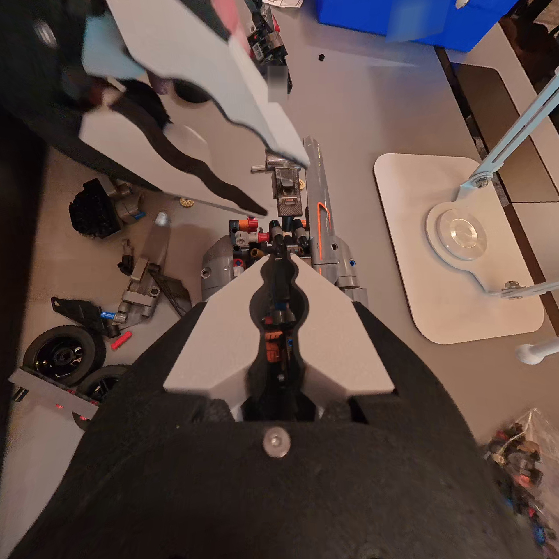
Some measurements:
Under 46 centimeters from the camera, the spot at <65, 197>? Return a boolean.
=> true
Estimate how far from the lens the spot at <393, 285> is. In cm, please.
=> That's 24.1 centimeters.
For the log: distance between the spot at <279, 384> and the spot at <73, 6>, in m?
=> Just about 0.188 meters.
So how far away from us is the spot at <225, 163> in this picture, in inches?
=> 9.6 inches.
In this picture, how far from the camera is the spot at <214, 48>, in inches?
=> 3.7 inches from the camera.
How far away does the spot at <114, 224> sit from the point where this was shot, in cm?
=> Roughly 18.5 centimeters from the viewpoint.
